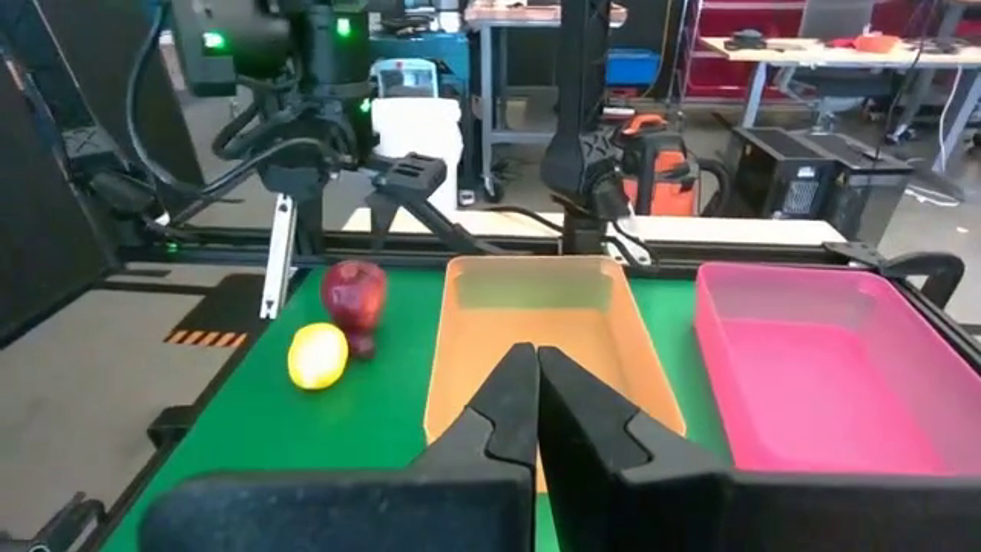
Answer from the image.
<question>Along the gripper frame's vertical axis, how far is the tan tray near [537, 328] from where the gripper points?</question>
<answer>18.6 centimetres down</answer>
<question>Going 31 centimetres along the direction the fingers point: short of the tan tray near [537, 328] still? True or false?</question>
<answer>True</answer>
